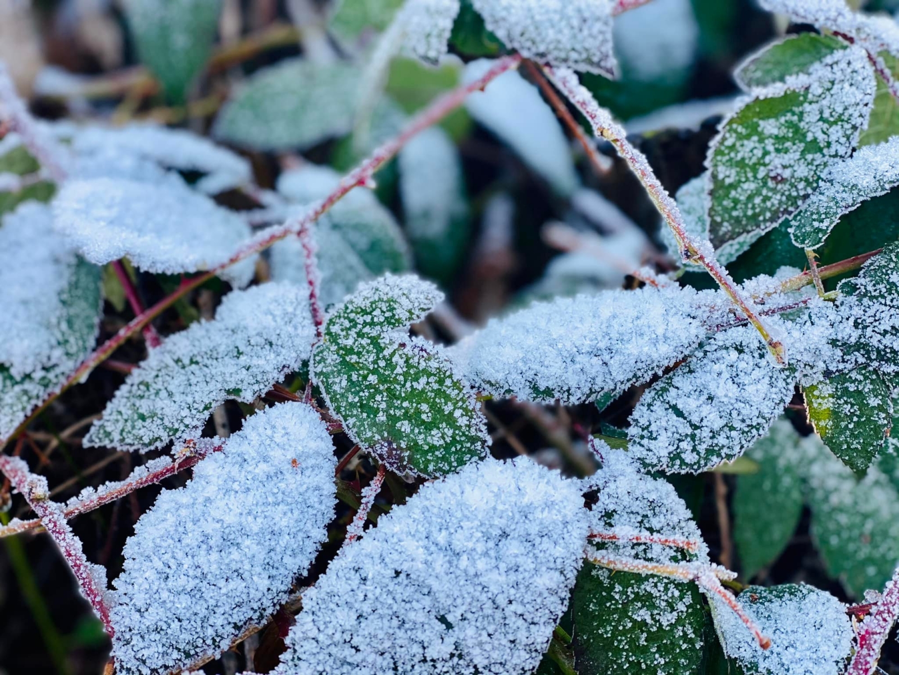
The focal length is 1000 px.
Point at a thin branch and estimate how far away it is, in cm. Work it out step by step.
Position in the image: (660, 198)
Endpoints: (546, 66), (784, 363)
Apparent size = sqrt((784 - 546)**2 + (363 - 66)**2) = 381 px
Real size ~ 6.0 cm
Distance from the camera = focal length * real size / apparent size = 1000 * 6.0 / 381 = 15.7 cm
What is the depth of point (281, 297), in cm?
17.0
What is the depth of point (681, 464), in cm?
14.9
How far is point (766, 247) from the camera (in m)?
0.17
